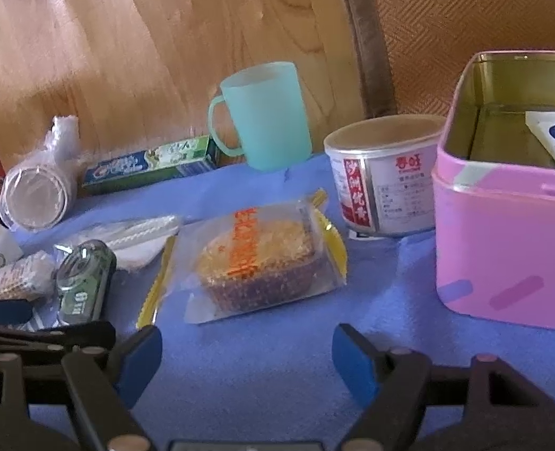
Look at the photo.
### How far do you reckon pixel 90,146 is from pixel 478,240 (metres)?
0.58

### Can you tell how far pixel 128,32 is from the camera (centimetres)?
46

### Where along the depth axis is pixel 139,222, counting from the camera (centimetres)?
32

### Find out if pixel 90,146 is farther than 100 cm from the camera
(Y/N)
N

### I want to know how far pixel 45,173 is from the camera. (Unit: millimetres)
415

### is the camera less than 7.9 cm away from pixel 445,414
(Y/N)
N

